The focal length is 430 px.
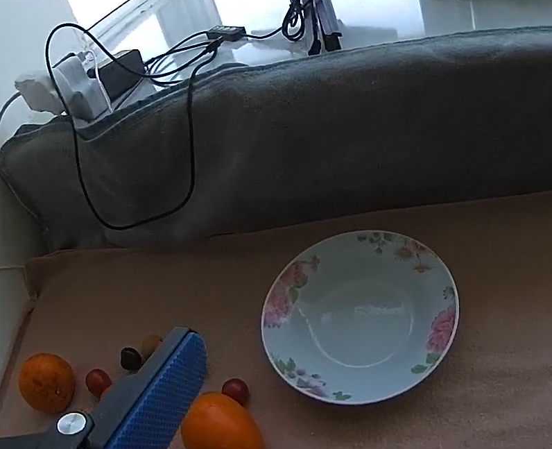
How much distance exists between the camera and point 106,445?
7.4 cm

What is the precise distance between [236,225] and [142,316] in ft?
0.531

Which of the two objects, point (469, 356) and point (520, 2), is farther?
point (520, 2)

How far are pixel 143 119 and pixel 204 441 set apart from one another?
307 mm

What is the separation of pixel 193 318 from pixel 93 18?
733 mm

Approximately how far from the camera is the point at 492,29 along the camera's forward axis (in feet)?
1.057

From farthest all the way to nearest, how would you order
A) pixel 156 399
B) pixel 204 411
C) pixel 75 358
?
pixel 75 358 > pixel 204 411 > pixel 156 399

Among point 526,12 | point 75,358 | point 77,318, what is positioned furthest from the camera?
point 77,318

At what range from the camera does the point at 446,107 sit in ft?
1.131

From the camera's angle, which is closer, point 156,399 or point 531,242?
point 156,399

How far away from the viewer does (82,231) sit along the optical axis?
59.1cm

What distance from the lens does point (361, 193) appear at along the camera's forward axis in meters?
0.436

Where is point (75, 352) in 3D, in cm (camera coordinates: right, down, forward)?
(-26.7, 16.1, 49.3)

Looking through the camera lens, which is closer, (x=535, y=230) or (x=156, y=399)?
(x=156, y=399)

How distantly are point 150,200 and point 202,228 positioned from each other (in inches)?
2.86

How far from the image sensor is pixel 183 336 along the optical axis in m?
0.110

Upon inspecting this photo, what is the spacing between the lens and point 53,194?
53.9 centimetres

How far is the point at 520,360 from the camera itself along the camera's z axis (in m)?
0.306

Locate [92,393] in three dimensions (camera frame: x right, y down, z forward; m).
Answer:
(-0.215, 0.184, 0.424)

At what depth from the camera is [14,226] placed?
1.874ft

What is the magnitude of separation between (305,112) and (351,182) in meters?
0.093

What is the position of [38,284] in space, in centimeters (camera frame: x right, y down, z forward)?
(-37.7, 9.2, 59.0)

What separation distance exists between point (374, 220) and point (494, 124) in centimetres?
16.8
